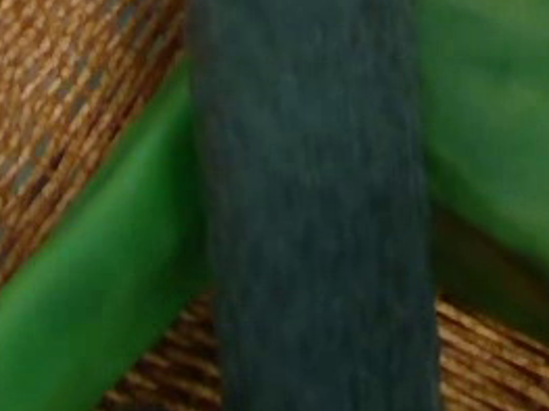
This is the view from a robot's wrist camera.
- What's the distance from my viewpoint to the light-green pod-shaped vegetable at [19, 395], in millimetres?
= 220
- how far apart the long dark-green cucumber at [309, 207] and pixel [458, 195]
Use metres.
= 0.043
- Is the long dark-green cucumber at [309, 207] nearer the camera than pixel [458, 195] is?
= Yes.
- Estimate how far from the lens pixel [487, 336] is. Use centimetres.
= 26.6
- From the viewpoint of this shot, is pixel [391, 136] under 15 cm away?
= No.
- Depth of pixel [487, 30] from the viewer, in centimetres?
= 23.2
